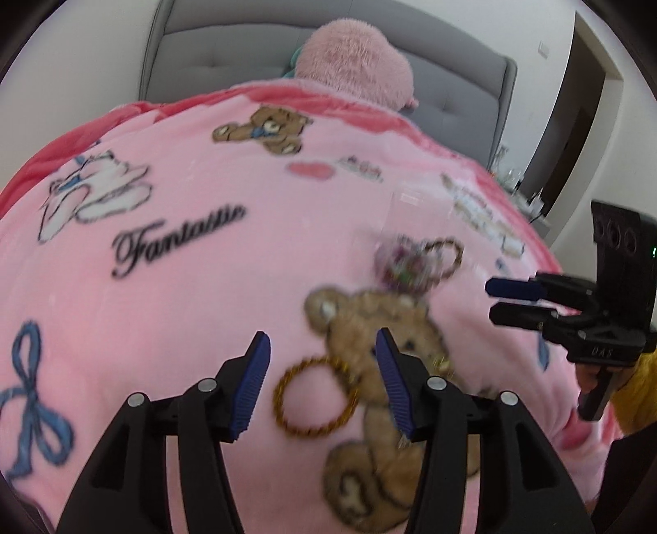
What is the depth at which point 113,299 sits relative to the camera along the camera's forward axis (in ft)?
0.54

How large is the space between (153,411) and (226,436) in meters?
0.03

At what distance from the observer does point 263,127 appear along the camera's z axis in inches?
18.21

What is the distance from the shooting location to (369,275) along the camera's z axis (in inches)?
10.47

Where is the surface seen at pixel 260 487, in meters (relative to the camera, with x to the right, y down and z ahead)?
(-0.040, 0.131, 0.111)

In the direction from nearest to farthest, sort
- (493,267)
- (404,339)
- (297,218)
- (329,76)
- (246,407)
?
(246,407), (404,339), (297,218), (493,267), (329,76)

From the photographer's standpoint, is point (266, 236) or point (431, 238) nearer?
point (266, 236)

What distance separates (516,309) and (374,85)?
782 millimetres

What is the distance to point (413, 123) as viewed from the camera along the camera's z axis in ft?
2.49

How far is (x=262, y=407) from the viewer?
152mm

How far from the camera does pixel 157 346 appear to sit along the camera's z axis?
0.16m

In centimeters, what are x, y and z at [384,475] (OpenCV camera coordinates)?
(4.1, 13.7, 13.0)

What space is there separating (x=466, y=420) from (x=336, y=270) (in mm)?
209

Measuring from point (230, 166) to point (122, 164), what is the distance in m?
0.19

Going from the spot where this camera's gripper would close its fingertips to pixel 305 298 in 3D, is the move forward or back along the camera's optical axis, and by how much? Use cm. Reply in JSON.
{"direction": "forward", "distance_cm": 9.6}

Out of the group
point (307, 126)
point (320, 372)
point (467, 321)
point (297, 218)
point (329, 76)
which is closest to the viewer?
point (320, 372)

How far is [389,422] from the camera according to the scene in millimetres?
163

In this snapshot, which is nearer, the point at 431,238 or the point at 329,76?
the point at 431,238

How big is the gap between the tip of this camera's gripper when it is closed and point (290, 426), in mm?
70

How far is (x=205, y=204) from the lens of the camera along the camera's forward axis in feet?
0.87

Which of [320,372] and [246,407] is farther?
[320,372]

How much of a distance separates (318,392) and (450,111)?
105.7 cm

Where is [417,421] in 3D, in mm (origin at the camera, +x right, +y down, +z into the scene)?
(28, 44, 63)

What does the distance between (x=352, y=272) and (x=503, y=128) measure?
1.13 metres

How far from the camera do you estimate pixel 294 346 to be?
0.629 ft

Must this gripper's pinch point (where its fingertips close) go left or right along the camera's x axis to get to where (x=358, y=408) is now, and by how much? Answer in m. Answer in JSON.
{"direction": "right", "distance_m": 0.025}

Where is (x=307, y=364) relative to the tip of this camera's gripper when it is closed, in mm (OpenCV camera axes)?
(-13, 32, 52)
